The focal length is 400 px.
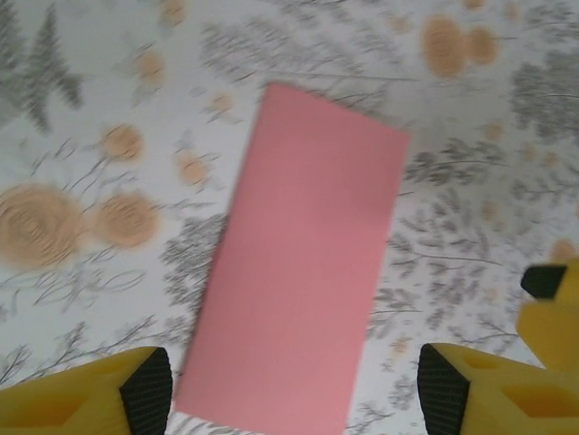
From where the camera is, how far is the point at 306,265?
250mm

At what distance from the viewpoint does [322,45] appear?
0.255 m

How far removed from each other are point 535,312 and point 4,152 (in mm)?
247

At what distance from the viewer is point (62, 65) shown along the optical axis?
0.192 metres

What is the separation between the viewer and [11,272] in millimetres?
184

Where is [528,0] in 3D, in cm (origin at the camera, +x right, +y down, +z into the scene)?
(20.5, -18.6, 34.1)

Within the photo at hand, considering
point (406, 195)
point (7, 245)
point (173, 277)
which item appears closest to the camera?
point (7, 245)

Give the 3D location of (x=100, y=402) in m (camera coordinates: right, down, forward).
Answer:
(-0.031, 0.030, 0.065)

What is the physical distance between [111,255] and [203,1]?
147 millimetres

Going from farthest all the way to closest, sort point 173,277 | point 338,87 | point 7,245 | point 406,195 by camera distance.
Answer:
point 406,195 > point 338,87 > point 173,277 > point 7,245

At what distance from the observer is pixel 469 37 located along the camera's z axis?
12.24 inches

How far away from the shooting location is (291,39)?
24.5 centimetres

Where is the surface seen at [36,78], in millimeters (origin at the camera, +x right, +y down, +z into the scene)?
(-120, -66, 188)

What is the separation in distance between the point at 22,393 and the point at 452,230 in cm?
29.0

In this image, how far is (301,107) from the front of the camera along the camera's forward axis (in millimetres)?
248

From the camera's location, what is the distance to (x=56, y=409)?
7.1cm

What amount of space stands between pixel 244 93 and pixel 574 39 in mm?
333

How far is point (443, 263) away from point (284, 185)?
14.0 cm

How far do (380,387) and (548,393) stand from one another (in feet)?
0.733

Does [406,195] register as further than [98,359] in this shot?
Yes

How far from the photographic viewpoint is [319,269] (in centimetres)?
25.4

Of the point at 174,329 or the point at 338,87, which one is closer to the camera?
the point at 174,329

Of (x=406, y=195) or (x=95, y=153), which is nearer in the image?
(x=95, y=153)
